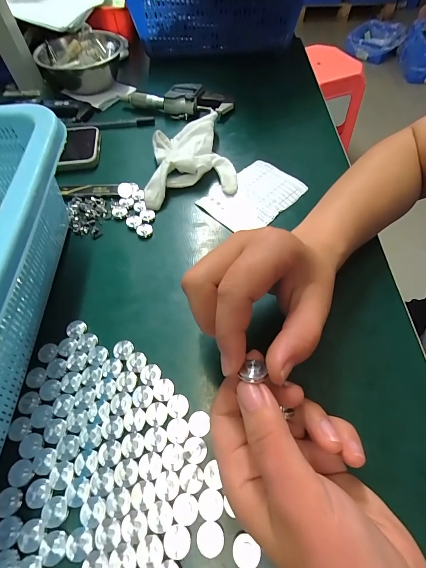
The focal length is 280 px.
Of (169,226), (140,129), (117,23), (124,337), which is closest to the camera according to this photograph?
(124,337)

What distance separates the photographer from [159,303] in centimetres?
25.0

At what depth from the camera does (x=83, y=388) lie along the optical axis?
0.209 meters

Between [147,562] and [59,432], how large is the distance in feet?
0.310

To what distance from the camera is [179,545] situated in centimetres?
16.3

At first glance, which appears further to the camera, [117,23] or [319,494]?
[117,23]

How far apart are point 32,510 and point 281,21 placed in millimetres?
665

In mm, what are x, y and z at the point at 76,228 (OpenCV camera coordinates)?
(-143, -58, 297)

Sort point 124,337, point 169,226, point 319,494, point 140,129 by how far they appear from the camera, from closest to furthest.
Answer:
point 319,494
point 124,337
point 169,226
point 140,129

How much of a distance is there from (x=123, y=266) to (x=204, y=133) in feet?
0.608

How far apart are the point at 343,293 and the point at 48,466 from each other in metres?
0.253

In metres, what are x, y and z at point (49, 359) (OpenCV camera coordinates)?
(-0.129, 0.060, 0.224)

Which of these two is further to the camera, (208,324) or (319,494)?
(208,324)

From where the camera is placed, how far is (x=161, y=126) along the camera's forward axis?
392 millimetres

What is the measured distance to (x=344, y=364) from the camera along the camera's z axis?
221mm

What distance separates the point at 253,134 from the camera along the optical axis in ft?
1.246

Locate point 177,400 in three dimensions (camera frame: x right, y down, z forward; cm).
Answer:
(-2.5, 8.2, 20.1)

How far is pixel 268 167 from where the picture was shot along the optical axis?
1.088 ft

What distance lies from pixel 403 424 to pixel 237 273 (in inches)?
6.56

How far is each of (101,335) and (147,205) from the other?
0.145 metres

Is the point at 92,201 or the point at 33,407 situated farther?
the point at 92,201

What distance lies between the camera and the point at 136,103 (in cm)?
40.3

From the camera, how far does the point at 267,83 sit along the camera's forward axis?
16.58 inches
